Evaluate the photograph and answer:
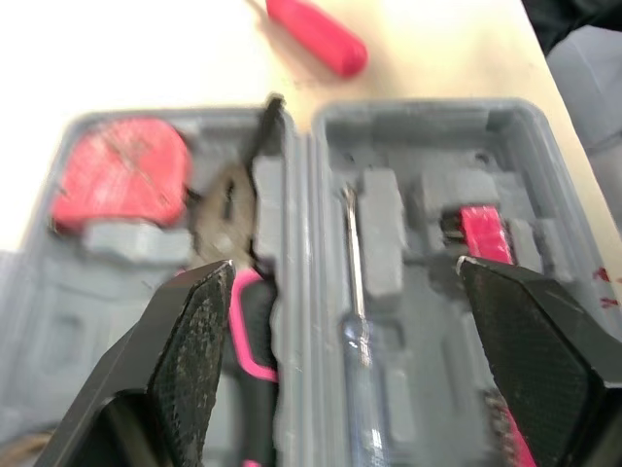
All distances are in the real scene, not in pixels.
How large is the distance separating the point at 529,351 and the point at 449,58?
0.694ft

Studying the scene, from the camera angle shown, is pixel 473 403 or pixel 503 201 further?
pixel 503 201

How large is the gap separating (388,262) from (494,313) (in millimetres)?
78

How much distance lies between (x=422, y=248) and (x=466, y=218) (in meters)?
0.023

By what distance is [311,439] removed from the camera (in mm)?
134

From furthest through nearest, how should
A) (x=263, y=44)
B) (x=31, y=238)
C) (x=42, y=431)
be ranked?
(x=263, y=44)
(x=31, y=238)
(x=42, y=431)

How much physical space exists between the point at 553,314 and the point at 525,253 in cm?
10.9

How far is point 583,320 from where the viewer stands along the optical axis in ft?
0.210

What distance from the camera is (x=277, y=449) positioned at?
13.4cm

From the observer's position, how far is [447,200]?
0.172 meters

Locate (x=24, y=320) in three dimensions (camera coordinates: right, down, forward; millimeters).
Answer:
(-119, 35, 155)

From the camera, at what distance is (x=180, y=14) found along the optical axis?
0.257m

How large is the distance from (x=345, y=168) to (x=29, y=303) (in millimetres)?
151

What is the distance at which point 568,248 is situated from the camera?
0.534 feet

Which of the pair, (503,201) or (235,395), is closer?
(235,395)

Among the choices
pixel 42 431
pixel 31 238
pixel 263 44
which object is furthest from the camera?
pixel 263 44

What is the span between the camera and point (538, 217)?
17.5cm

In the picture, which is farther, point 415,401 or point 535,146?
point 535,146

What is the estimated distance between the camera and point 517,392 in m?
0.075

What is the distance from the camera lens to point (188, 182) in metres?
0.187

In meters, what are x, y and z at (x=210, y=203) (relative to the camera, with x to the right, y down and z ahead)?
(-0.049, -0.015, 0.178)

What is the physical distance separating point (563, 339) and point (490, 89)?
0.198 meters

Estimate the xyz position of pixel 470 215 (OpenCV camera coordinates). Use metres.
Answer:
(0.069, -0.009, 0.168)
